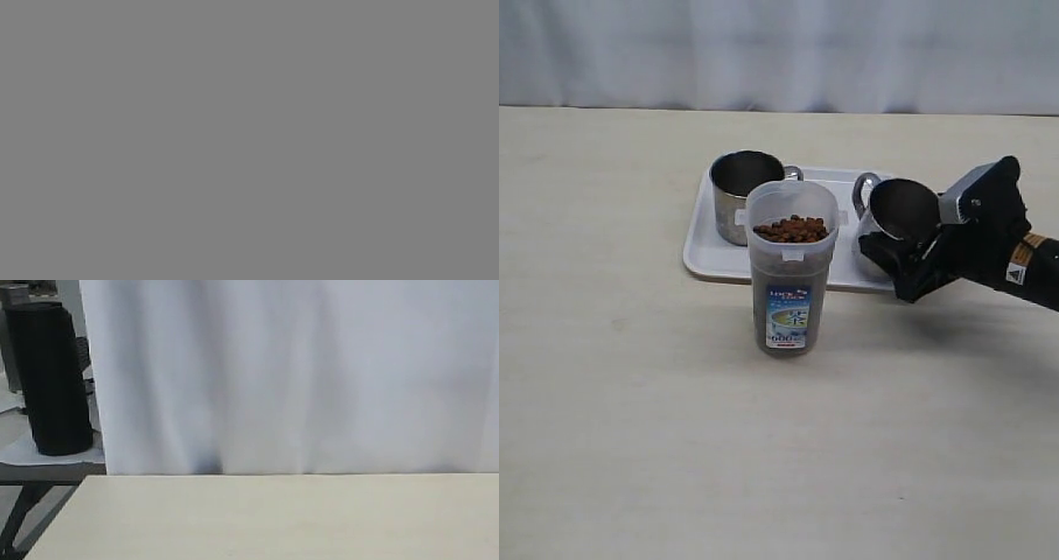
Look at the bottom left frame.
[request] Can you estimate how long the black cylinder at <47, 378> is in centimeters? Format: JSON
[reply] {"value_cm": 18.4}
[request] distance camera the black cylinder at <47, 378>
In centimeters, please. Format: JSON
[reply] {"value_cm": 73.5}
